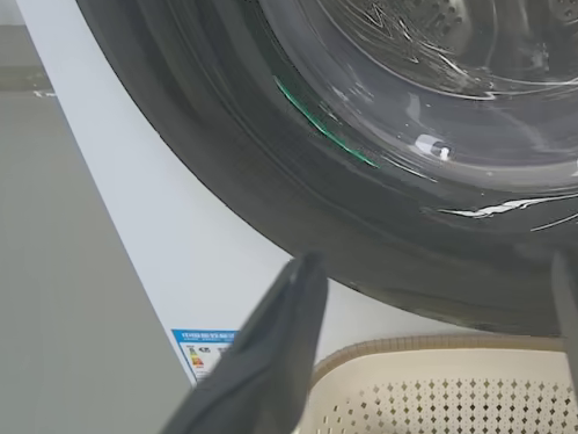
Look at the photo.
Would the spot at x=184, y=304 be farther from the viewpoint than the spot at x=441, y=335? Yes or no?
Yes.
Please tell me the depth of the spot at x=450, y=347 as seen from the camera. Answer in a sentence.
It's about 48.6 centimeters away.
please estimate depth for the spot at x=351, y=59
Answer in a sentence.
It's roughly 38.6 centimeters from the lens.
I'd like the distance from the camera to the spot at x=241, y=44. Answer in a sentence.
The depth is 35.7 centimeters.
70 centimeters — is the spot at x=427, y=98 closer than that to the camera? Yes or no?
Yes.
What's the depth of the spot at x=312, y=85 in this frame? Tell me briefly.
Roughly 37.9 centimeters.
